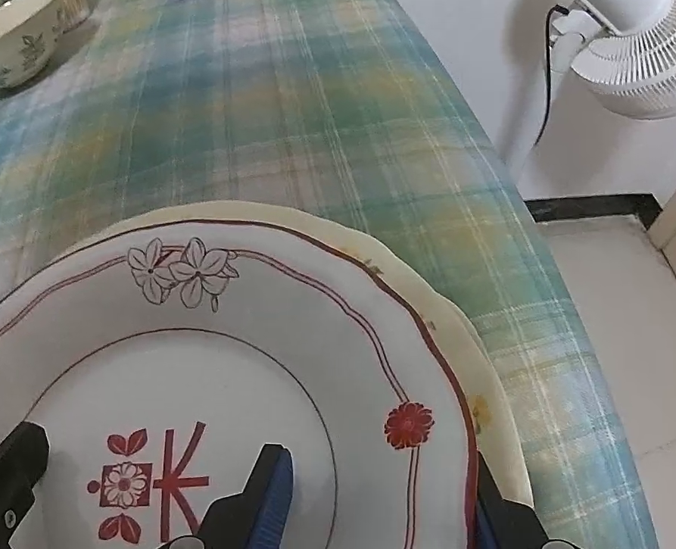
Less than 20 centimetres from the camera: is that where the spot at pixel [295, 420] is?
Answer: Yes
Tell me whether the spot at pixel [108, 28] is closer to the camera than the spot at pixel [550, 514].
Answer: No
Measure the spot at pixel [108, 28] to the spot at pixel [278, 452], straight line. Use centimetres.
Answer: 44.4
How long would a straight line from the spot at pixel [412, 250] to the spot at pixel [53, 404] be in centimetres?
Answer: 16.0
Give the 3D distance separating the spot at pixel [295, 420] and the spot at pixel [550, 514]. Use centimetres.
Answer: 10.2
